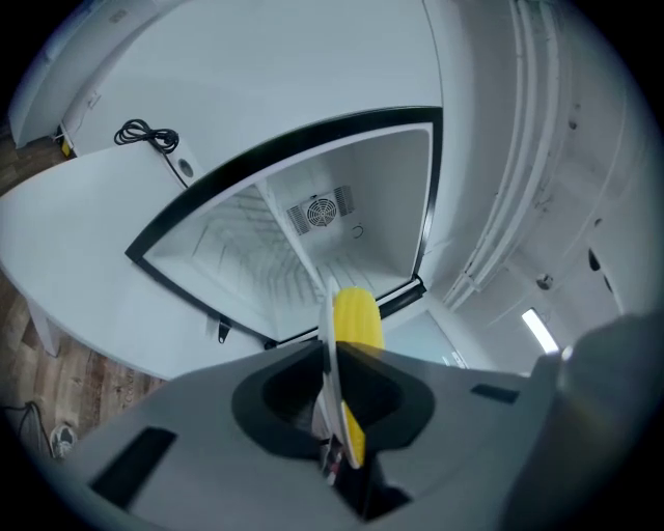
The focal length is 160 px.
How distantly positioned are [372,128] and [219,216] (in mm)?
356

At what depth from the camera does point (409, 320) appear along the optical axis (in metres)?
2.511

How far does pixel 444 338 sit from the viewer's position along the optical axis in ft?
7.064

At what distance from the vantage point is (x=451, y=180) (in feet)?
3.481

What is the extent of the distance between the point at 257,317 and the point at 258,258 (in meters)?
0.177

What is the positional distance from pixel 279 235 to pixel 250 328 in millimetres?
246

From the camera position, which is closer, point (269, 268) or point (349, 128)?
point (349, 128)

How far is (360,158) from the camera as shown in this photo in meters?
0.319

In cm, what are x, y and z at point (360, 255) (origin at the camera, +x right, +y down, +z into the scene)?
(9.4, -3.3, 49.9)

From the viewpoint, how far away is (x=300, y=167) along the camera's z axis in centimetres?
31.3

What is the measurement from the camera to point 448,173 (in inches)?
39.18

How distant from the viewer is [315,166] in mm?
323

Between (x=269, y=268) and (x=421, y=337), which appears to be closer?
(x=269, y=268)

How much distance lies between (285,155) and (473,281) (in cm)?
242.5

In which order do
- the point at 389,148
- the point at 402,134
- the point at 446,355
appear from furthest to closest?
the point at 446,355
the point at 389,148
the point at 402,134

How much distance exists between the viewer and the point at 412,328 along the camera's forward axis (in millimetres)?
2430

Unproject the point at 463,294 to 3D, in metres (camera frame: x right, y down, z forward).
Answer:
(1.987, 0.426, 1.930)

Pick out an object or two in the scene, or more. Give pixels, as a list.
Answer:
- cable (144, 136)
